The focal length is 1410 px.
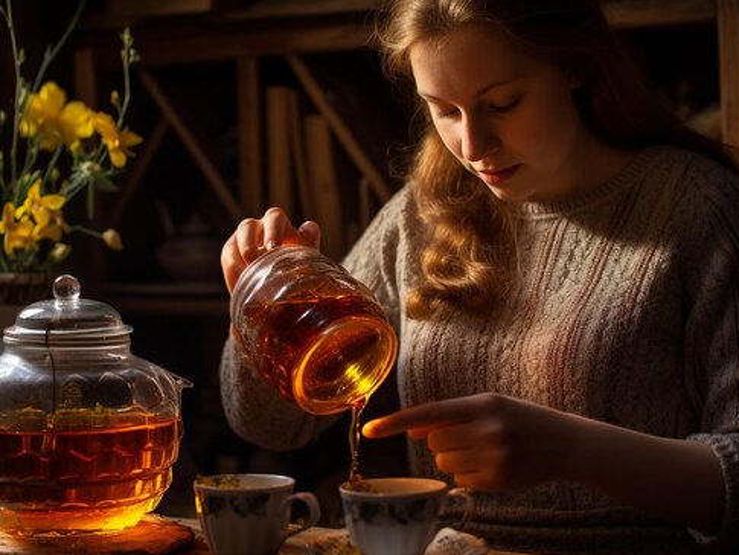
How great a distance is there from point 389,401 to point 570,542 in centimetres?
83

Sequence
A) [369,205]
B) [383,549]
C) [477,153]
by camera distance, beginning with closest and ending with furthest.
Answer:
[383,549], [477,153], [369,205]

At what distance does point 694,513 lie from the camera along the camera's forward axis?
1.38 metres

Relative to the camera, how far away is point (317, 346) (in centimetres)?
126

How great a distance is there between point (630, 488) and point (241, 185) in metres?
1.34

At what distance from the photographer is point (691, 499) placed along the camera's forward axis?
4.48ft

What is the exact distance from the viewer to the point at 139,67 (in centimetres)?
264

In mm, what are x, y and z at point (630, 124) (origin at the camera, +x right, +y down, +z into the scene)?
(308, -181, 1671)

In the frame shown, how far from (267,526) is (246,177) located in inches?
54.9

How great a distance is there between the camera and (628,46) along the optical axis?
2.00 meters

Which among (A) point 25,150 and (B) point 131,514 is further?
(A) point 25,150

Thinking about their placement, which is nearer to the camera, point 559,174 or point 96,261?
point 559,174

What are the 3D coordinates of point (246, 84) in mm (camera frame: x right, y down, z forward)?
(-218, -341, 2502)

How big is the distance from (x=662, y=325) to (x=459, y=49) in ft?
1.23

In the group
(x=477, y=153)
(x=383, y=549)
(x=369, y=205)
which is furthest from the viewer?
(x=369, y=205)

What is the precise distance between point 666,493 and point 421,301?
0.45 m

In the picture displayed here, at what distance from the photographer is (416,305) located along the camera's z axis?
1695 mm

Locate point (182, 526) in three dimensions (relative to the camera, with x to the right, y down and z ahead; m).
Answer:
(-0.18, 0.24, 1.36)

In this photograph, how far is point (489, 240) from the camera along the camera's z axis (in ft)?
5.67

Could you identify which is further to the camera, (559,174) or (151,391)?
(559,174)

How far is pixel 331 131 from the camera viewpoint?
2524mm

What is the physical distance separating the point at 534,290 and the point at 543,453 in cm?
43

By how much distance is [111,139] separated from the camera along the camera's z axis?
74.6 inches
